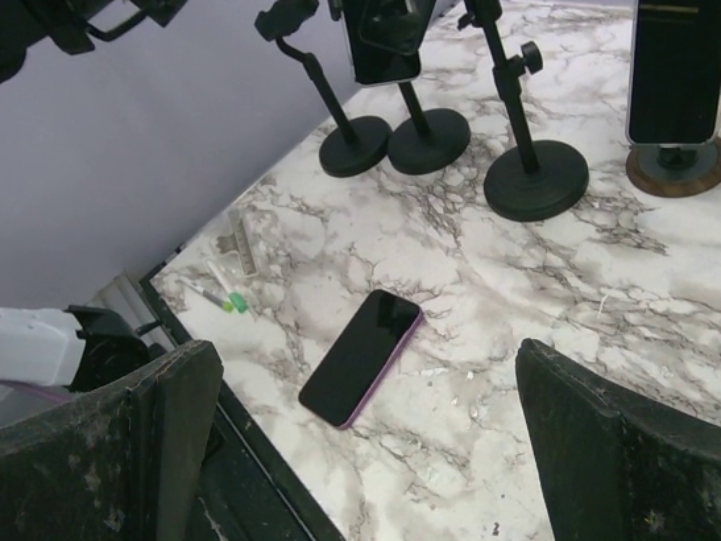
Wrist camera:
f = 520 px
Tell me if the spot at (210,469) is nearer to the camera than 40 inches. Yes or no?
Yes
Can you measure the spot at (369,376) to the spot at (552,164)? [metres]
~0.302 metres
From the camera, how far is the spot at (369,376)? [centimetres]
~50.5 centimetres
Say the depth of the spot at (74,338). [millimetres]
~471 millimetres
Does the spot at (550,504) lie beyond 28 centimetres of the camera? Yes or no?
No
